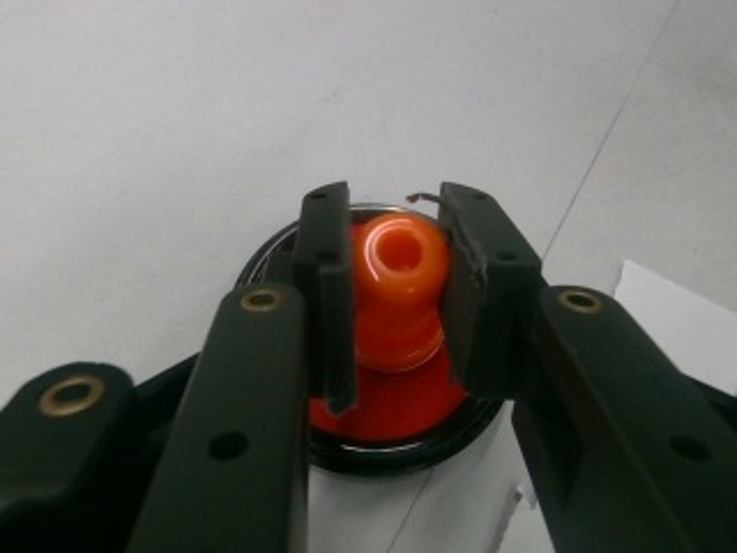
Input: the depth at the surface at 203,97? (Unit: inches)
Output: The camera is 6.7 in from the surface at 203,97.
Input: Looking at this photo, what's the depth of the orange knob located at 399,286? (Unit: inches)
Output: 3.8 in, roughly.
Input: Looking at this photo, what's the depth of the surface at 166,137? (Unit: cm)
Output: That's 16.0 cm.
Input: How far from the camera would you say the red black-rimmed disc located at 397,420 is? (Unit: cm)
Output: Looks like 10.7 cm.
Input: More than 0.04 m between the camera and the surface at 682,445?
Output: yes
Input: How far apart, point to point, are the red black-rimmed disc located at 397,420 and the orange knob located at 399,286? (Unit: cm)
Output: About 3.1 cm apart.
